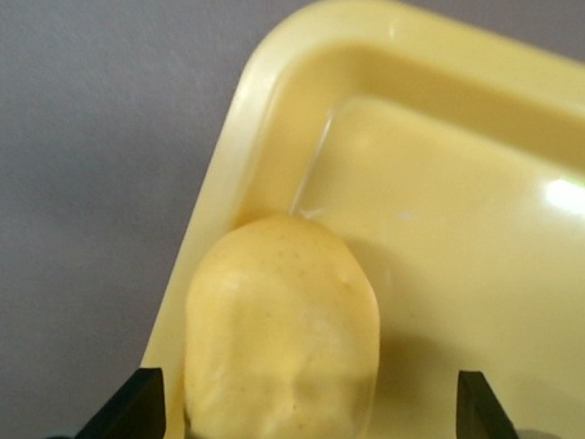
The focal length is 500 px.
which way to nudge the arm for the tray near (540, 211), left or right
A. left B. right
B.

Specify the displacement of the fingertips to the potato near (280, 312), resolved along the gripper's left-right, up-down and forward-back axes.
A. 1 centimeter left, 3 centimeters down, 1 centimeter back B. 1 centimeter left, 3 centimeters up, 1 centimeter back
B.

What is the vertical displacement of the tray from the gripper axis in the tool frame?
A. 6 centimeters down B. 6 centimeters up
B.

